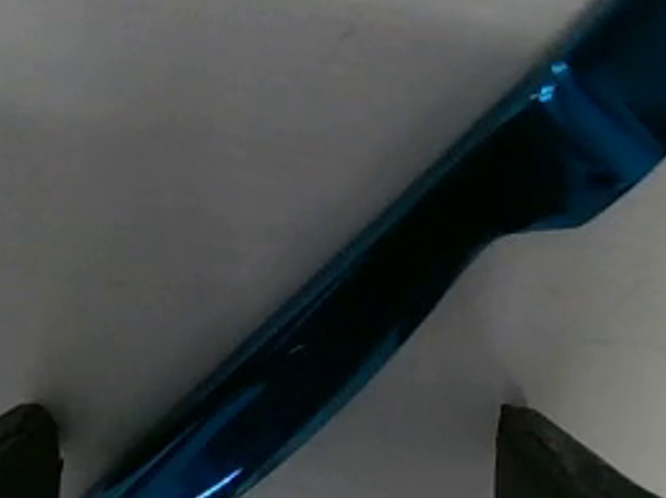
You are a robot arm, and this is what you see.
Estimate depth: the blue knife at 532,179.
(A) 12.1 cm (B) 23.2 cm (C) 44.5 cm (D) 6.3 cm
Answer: (A) 12.1 cm
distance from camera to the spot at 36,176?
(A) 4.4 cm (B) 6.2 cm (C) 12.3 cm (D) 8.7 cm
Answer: (C) 12.3 cm
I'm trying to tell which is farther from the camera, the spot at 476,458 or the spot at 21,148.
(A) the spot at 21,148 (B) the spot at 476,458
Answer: (B) the spot at 476,458
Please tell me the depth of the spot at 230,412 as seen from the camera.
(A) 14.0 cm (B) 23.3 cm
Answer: (A) 14.0 cm
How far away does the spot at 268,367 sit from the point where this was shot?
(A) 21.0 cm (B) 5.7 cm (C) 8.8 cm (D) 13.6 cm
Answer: (D) 13.6 cm
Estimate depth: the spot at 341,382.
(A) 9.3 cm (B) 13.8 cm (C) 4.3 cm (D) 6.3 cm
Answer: (B) 13.8 cm
